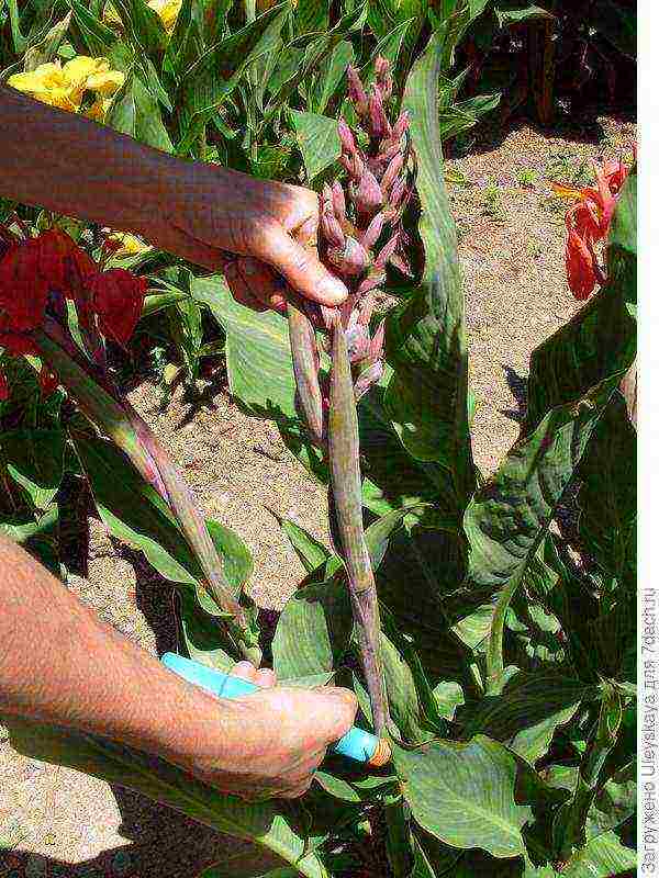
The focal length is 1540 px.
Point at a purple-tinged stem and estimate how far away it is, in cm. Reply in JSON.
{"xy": [354, 524], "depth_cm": 123.4}
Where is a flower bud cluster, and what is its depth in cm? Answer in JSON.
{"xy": [367, 215], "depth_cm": 111.2}
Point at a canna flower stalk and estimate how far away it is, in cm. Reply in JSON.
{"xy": [354, 344], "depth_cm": 115.4}
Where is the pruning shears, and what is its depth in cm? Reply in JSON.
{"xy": [242, 687], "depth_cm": 122.4}
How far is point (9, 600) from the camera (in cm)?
94.3
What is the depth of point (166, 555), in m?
1.530
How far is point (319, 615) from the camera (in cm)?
145.4
